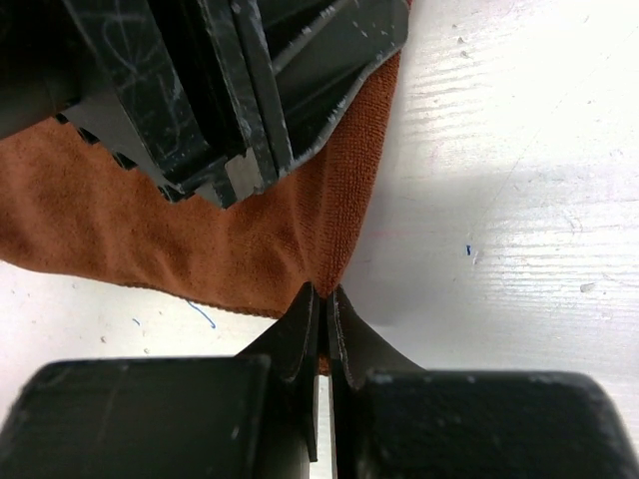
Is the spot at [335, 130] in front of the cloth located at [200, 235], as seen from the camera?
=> Yes
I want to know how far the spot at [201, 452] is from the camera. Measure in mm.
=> About 29 mm
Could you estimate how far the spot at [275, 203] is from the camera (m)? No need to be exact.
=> About 0.16 m
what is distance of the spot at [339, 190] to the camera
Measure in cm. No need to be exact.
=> About 13 cm
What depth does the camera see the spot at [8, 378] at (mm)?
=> About 269 mm
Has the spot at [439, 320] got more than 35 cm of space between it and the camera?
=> No
